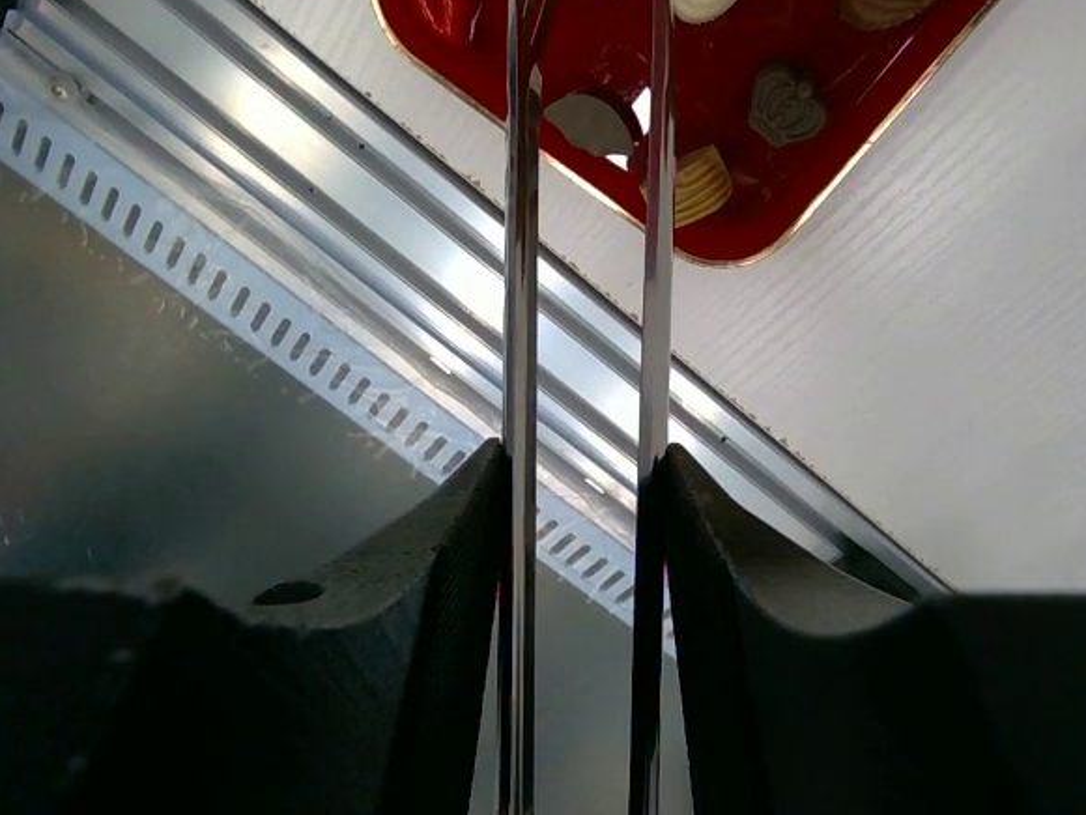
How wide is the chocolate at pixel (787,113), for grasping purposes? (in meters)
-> 0.023 m
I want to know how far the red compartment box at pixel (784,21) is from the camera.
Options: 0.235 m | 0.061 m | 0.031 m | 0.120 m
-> 0.235 m
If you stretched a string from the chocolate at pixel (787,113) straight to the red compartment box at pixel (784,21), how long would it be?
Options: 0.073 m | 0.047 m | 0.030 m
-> 0.030 m
